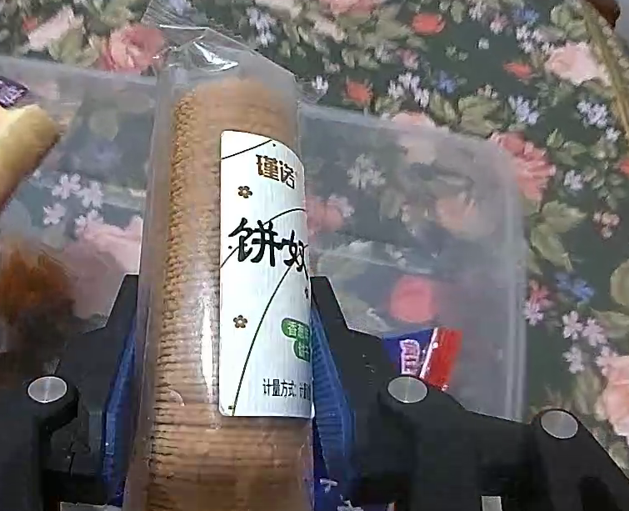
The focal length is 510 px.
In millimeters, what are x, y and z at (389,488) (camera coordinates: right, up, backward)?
(13, -36, -73)

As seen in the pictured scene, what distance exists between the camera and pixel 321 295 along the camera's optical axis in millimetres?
112

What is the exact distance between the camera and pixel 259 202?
104 mm

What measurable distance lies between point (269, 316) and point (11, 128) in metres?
0.084

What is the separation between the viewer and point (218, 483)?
8.5cm

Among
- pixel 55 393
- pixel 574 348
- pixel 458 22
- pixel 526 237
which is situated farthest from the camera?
pixel 458 22

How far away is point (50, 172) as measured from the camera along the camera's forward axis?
0.776ft

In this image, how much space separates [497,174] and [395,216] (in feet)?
0.174

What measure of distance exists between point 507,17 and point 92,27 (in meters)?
0.347

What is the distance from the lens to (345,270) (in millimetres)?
233

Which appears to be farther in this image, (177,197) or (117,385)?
(177,197)

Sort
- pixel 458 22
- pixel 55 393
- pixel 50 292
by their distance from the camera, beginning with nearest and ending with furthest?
1. pixel 55 393
2. pixel 50 292
3. pixel 458 22

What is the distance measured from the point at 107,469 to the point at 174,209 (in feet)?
0.185

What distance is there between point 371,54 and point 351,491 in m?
0.339

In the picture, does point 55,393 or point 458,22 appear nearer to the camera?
point 55,393

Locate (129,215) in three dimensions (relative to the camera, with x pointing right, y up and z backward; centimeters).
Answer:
(-8.7, 1.8, -23.1)

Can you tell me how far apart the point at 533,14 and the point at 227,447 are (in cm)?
45.4

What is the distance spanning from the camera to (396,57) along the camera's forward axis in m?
0.366

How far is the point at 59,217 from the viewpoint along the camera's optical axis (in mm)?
225

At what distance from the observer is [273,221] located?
0.105 metres

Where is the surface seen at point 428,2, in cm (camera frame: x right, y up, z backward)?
(11.1, 22.2, -41.9)

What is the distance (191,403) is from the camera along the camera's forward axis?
8.9 centimetres

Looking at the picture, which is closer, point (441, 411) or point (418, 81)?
point (441, 411)
